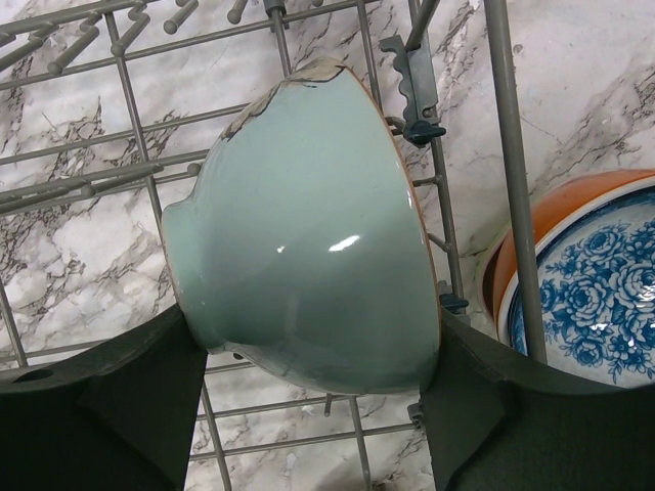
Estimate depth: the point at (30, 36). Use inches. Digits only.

9.8

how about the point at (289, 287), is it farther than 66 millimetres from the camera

Yes

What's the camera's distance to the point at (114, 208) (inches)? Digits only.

10.4

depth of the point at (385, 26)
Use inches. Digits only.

9.5

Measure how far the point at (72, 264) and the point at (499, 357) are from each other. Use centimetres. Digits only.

28.4

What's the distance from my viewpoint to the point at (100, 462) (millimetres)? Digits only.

76

